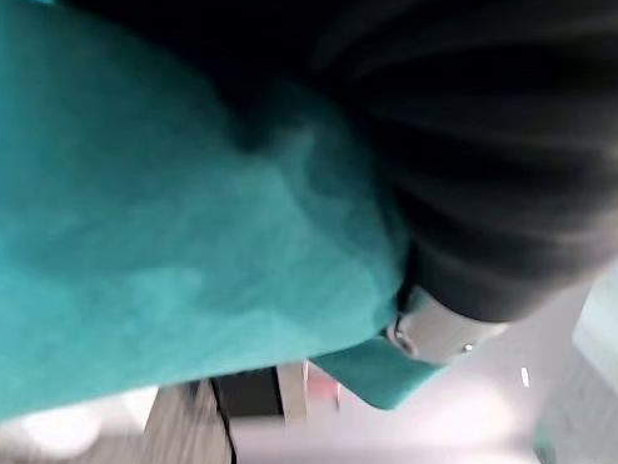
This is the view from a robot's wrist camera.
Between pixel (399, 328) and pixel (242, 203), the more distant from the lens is pixel (399, 328).
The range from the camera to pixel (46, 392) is 5.8 centimeters.
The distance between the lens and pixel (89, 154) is 5.1 centimeters.
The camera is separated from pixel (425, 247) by 7.0 centimeters.
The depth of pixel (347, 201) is 6.5 centimeters.
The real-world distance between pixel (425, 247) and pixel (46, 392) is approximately 6.9 centimeters.
